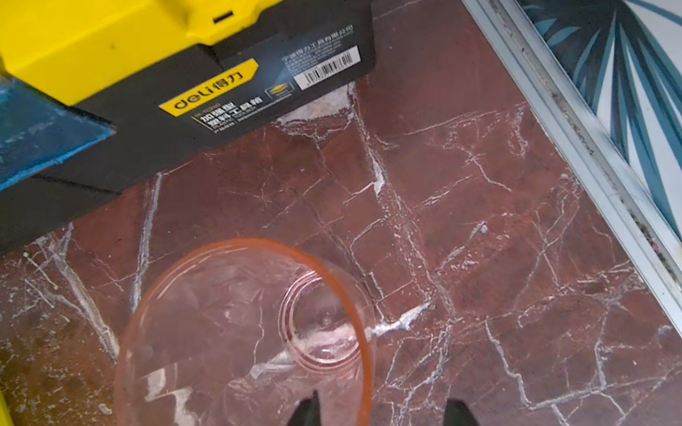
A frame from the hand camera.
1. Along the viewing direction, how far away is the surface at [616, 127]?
28.1 centimeters
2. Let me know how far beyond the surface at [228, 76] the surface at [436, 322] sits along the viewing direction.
4.4 centimeters
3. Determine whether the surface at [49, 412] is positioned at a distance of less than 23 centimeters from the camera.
nope
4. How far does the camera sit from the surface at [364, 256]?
27.0 centimeters
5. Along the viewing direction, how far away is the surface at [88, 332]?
29.8 centimeters
